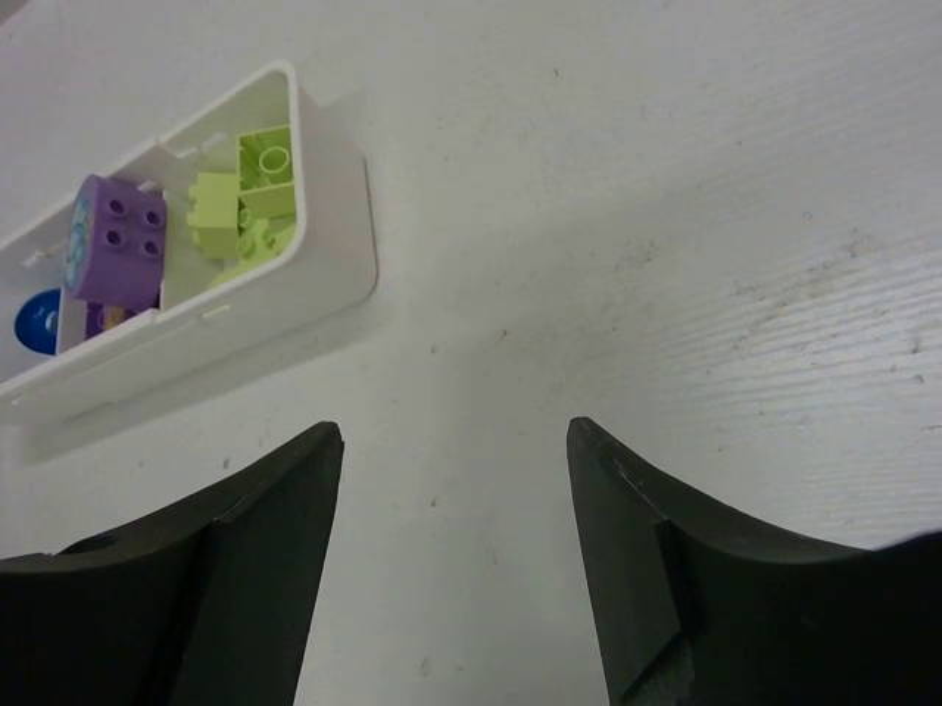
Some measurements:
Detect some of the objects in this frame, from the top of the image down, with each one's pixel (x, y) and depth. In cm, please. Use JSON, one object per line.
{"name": "light green toy block", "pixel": [265, 156], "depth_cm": 24.3}
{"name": "light green toy block", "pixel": [212, 218], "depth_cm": 28.1}
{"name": "purple toy block", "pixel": [118, 231], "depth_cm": 26.3}
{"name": "light green toy block", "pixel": [261, 240], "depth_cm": 27.8}
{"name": "white plastic bin", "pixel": [328, 266], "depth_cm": 23.6}
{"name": "purple toy block", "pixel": [99, 318], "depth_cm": 32.6}
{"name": "blue plastic toy", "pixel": [36, 322], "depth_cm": 34.5}

